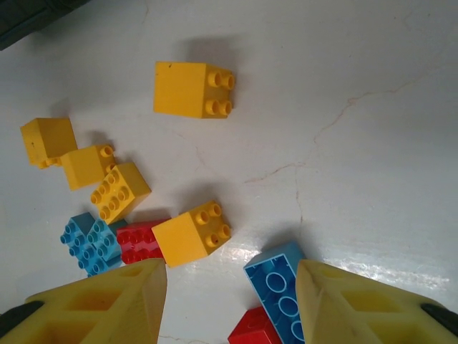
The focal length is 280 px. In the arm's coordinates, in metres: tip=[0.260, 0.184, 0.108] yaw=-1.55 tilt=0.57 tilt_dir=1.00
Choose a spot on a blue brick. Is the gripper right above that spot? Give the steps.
Blue brick: pixel (283, 287)
Going straight down, the gripper lands at: (303, 204)
Error right in the picture ~ -0.005 m
Error up in the picture ~ -0.047 m
Picture right, in the arm's axes = (cos(yaw), sin(yaw)) = (cos(-1.55), sin(-1.55)) = (0.021, -1.000)
Picture up, in the arm's axes = (-sin(yaw), cos(yaw)) = (1.000, 0.021)
Move = error right * picture right + error up * picture up = -0.005 * (0.021, -1.000) + (-0.047) * (1.000, 0.021) = (-0.047, 0.004) m
Goal = tip + move = (0.260, 0.184) + (-0.047, 0.004) = (0.213, 0.188) m
Distance to move = sqrt((-0.047)**2 + 0.004**2) = 0.047 m
Lined up (within 0.02 m)? 0.047 >= 0.02, so no
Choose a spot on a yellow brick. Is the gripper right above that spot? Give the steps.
Yellow brick: pixel (192, 233)
Going straight down, the gripper lands at: (303, 204)
Error right in the picture ~ -0.063 m
Error up in the picture ~ -0.021 m
Picture right, in the arm's axes = (cos(yaw), sin(yaw)) = (cos(-1.55), sin(-1.55)) = (0.021, -1.000)
Picture up, in the arm's axes = (-sin(yaw), cos(yaw)) = (1.000, 0.021)
Move = error right * picture right + error up * picture up = -0.063 * (0.021, -1.000) + (-0.021) * (1.000, 0.021) = (-0.022, 0.063) m
Goal = tip + move = (0.260, 0.184) + (-0.022, 0.063) = (0.238, 0.247) m
Distance to move = sqrt((-0.022)**2 + 0.063**2) = 0.067 m
Lined up (within 0.02 m)? 0.067 >= 0.02, so no
